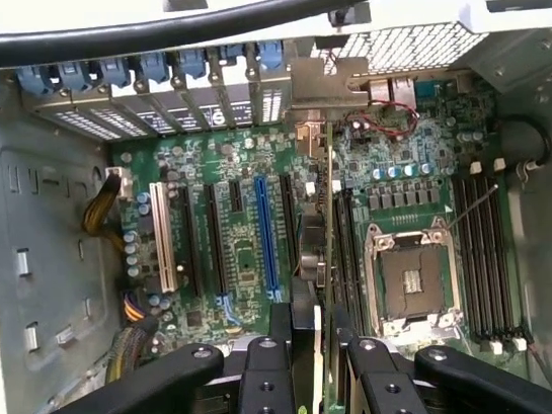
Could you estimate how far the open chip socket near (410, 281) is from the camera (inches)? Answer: About 13.0 in
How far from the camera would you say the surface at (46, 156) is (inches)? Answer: About 9.3 in
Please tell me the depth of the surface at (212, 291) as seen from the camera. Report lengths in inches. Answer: About 12.7 in
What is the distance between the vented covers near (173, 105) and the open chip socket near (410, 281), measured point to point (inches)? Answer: About 9.1 in
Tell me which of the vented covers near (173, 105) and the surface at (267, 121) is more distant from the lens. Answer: The surface at (267, 121)
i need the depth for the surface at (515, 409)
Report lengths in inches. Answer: About 3.2 in
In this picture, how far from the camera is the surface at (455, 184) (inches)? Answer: About 13.0 in
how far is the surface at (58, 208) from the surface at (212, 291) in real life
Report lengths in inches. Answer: About 5.2 in
